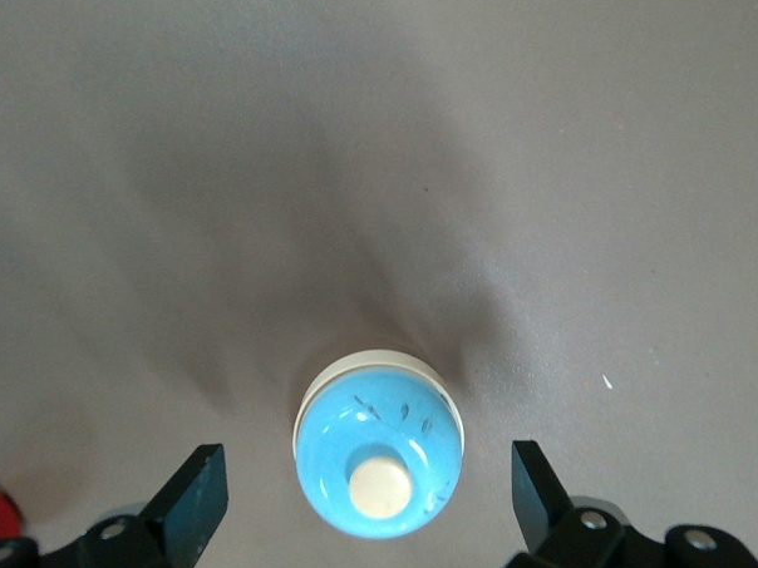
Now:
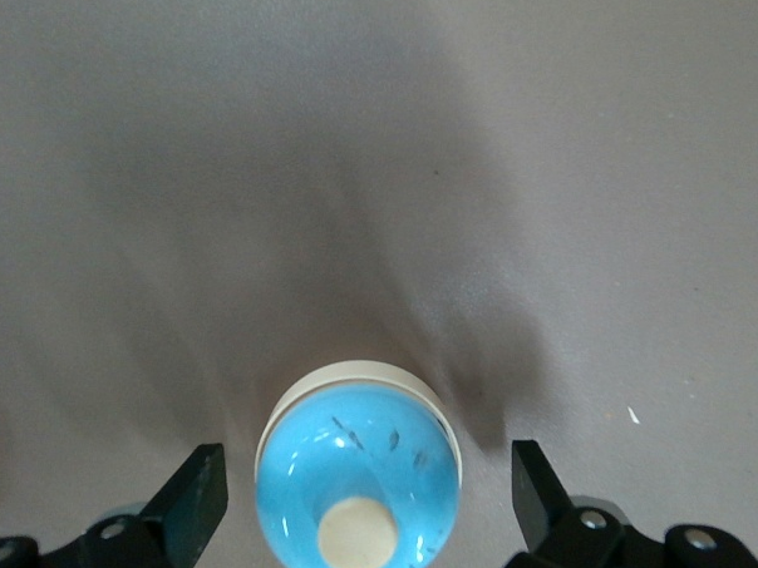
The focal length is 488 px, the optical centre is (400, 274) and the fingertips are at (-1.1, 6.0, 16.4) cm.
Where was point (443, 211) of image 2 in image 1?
[433, 220]
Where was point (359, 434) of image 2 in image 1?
[376, 408]
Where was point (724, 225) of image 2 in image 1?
[673, 216]
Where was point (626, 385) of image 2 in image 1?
[600, 356]
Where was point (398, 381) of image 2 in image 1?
[405, 365]
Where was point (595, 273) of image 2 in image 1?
[566, 264]
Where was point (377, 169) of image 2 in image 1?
[375, 188]
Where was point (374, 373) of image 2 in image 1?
[385, 359]
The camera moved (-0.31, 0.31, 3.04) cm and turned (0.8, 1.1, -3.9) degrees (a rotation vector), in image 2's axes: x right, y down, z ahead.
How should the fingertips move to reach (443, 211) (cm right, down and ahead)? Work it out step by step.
In image 1: (433, 220)
Lens distortion: small
With the camera's turn undone = (433, 220) rotated by (-0.8, -1.1, 3.9) degrees = (427, 229)
Disparity in y = 229 - 211 = 18 px
Pixels from centre = 229 - 274 = -45 px
Depth = (focal length · move down - pixels from centre · move ahead) / disparity = (488 · 0.31 - (-45) · 3.04) / 18 = (151.28 - (-136.8)) / 18 = 288.08 / 18 = 16.0 cm
Right of the camera = (x - centre x) · depth / focal length = (443 - 400) · 16.0 / 488 = 1.4 cm
Down from the camera = (y - centre y) · depth / focal length = (211 - 274) · 16.0 / 488 = -2.1 cm
Offset = (right, down, depth) - fingertips = (1.4, -2.1, 16.0) - (-1.1, 6.0, 16.4) = (2.5, -8.1, -0.4) cm
Between the fingers? no
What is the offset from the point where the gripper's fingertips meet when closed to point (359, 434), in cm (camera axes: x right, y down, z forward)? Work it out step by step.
In image 1: (376, 408)
Lens distortion: small
With the camera's turn undone = (376, 408) rotated by (-0.8, -1.1, 3.9) degrees = (357, 413)
Disparity in y = 413 - 434 = -21 px
Pixels from centre = 413 - 274 = 139 px
Depth = (focal length · move down - pixels from centre · move ahead) / disparity = (488 · 0.31 - 139 · 3.04) / (-21) = (151.28 - 422.56) / (-21) = -271.28 / (-21) = 12.9 cm
Right of the camera = (x - centre x) · depth / focal length = (359 - 400) · 12.9 / 488 = -1.1 cm
Down from the camera = (y - centre y) · depth / focal length = (434 - 274) · 12.9 / 488 = 4.2 cm
Offset = (right, down, depth) - fingertips = (-1.1, 4.2, 12.9) - (-1.1, 6.0, 16.4) = (0.0, -1.8, -3.5) cm
Between the fingers? no
